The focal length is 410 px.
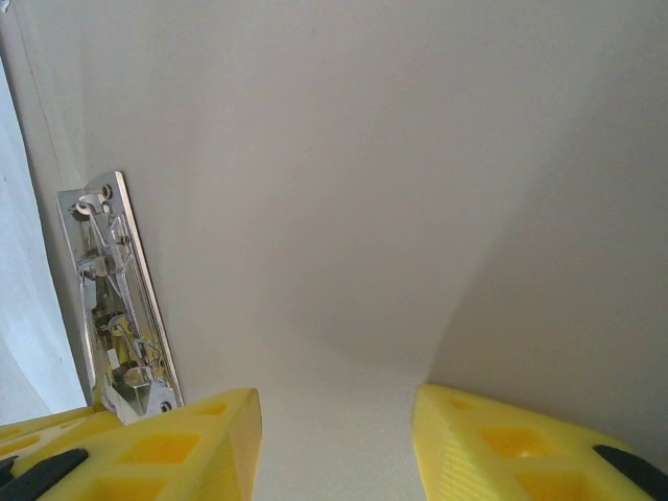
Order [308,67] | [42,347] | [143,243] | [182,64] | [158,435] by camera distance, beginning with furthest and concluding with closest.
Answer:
[42,347] > [143,243] > [182,64] > [308,67] > [158,435]

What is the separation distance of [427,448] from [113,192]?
0.138 metres

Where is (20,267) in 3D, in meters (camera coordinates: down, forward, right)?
(0.010, 0.234, -0.183)

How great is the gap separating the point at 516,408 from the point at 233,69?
0.340 ft

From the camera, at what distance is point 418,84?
3.11 inches

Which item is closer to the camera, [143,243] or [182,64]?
[182,64]

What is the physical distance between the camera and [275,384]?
119mm

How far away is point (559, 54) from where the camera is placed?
0.212ft

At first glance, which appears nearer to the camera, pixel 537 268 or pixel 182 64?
pixel 537 268

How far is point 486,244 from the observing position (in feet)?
0.251

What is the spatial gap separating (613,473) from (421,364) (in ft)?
0.129

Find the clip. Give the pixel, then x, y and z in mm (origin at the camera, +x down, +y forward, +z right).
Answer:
[115,303], at (21, 162, -88)

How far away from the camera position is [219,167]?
4.61 inches

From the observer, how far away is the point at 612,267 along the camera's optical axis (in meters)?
0.065

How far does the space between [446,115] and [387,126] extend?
1.3cm

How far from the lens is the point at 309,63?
93mm

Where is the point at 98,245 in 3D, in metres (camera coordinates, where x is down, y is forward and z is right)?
(-0.002, 0.166, -0.097)

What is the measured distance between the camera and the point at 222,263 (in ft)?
0.407
